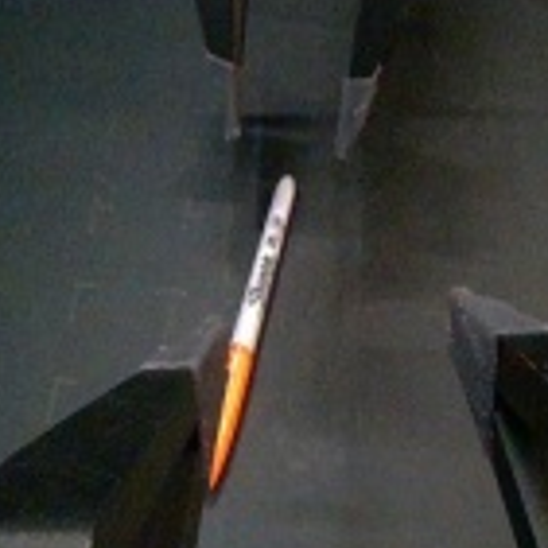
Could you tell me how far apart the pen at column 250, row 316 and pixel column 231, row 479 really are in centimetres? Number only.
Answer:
5.9
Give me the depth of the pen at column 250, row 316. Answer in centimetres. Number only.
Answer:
30.4
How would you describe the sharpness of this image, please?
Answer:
The image is rather blurry and grainy.
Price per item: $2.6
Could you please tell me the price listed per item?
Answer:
The listed price is $2.6 per item.
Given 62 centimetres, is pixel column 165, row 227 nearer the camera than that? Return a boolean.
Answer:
true
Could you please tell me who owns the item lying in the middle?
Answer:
Sorry, I can't tell from the photo.
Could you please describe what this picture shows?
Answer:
A white and orange marker lies on a dark surface, with dark gripper fingers at the bottom corners and two more dark, pointed shapes at the top.
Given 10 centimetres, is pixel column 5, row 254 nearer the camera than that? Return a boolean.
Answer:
false
